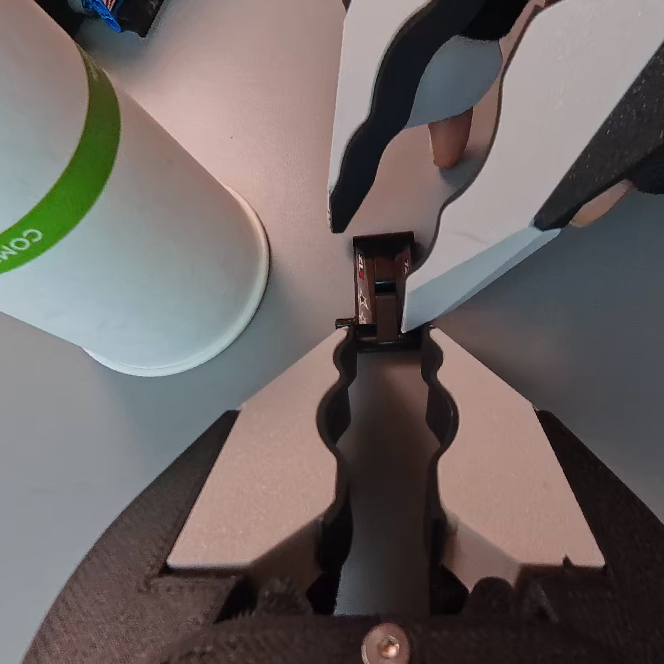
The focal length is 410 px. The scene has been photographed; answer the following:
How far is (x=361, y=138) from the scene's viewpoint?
0.13 metres

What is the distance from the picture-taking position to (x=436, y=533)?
0.230 ft

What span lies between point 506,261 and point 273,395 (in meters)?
0.07

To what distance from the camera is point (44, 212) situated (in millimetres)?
105

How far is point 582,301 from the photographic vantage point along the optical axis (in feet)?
0.47

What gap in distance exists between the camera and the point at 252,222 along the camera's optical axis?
7.12 inches

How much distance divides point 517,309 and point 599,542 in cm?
10.2

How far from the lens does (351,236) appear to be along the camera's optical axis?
0.17 meters

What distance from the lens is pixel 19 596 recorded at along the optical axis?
16.1cm

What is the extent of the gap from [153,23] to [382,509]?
25.3 centimetres

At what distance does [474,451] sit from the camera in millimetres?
79

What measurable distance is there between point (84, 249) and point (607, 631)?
0.13 meters

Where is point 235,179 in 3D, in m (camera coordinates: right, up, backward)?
(-0.039, 0.065, -0.194)

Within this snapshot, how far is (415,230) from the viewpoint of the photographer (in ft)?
0.55

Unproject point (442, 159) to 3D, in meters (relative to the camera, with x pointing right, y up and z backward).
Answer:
(0.047, 0.068, -0.167)

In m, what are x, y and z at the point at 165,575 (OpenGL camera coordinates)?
(-0.024, -0.037, -0.063)
